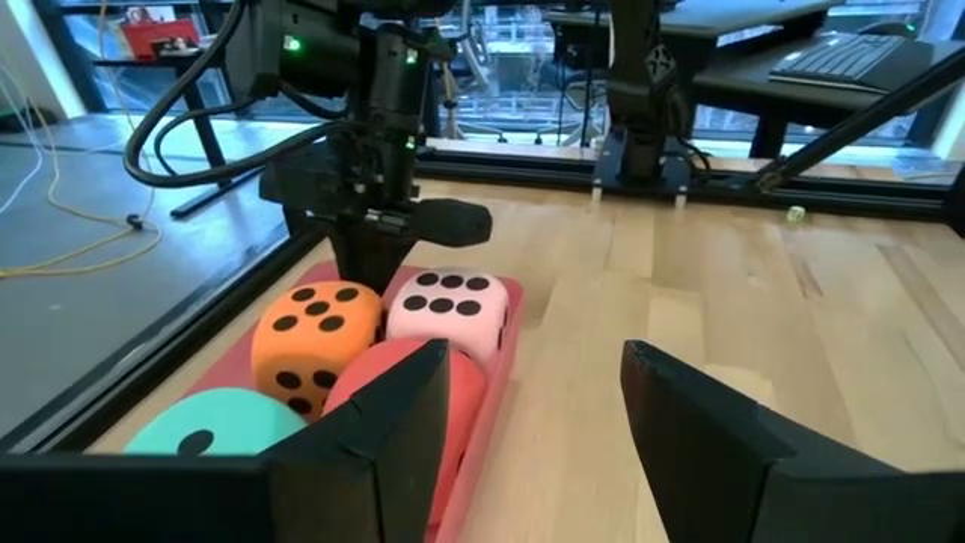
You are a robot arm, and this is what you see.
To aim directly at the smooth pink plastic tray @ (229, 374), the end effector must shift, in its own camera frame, down.
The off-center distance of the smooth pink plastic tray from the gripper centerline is 18.9 cm left.
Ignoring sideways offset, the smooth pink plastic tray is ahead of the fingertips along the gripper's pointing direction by 19.5 cm.
